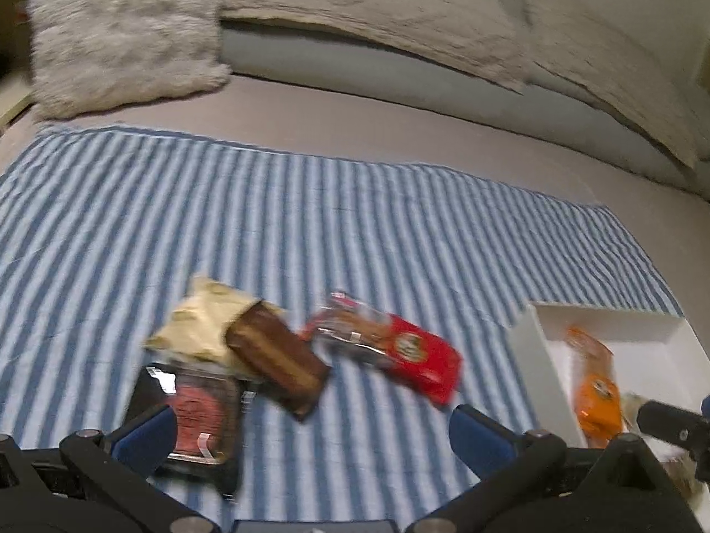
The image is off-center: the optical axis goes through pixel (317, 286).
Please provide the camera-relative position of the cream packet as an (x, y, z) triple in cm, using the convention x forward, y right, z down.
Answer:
30.3, -8.1, 0.8
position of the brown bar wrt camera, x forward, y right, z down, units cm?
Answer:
29.0, -2.4, 3.5
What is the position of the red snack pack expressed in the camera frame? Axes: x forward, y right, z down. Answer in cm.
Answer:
32.5, 6.8, 3.3
